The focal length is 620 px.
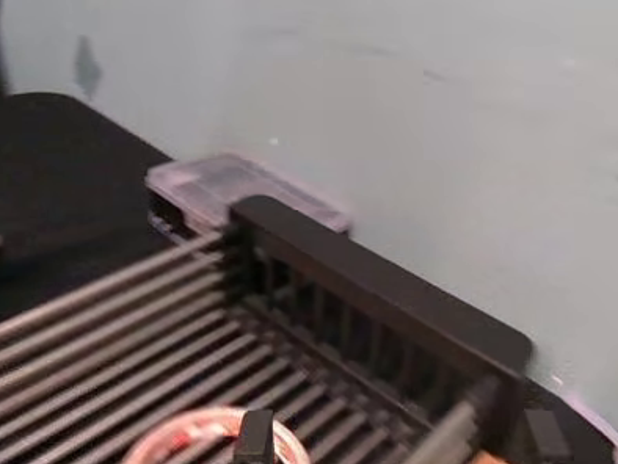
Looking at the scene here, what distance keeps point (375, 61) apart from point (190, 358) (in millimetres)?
229

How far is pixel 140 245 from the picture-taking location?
1.732 feet

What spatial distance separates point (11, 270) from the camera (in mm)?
492

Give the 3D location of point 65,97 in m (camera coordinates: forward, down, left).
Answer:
(0.820, -0.170, 0.306)

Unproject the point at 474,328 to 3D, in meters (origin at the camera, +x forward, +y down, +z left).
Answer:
(0.310, 0.050, -0.085)

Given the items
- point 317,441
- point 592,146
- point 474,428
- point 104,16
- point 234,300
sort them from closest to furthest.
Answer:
1. point 474,428
2. point 592,146
3. point 317,441
4. point 234,300
5. point 104,16

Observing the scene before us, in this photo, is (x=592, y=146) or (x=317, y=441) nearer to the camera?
(x=592, y=146)

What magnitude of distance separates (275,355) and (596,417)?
8.14 inches

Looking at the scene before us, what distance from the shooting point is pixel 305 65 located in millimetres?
473

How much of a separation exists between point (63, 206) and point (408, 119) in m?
0.337

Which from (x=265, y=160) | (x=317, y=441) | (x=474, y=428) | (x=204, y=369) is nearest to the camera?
(x=474, y=428)

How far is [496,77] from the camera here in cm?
34.8

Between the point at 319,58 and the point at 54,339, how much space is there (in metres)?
0.261

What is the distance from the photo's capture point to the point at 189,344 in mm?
408

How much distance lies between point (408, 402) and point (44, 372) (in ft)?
0.656

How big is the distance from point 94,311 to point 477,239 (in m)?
0.237

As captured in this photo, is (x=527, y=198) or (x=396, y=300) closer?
(x=396, y=300)

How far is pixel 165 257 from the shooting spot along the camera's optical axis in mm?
376

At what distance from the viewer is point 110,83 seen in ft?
2.428

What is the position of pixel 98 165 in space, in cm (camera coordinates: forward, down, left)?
(65.5, -6.8, 21.3)

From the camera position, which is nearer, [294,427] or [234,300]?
[294,427]

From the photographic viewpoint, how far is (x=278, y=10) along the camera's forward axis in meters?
0.477

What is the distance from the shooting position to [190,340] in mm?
411
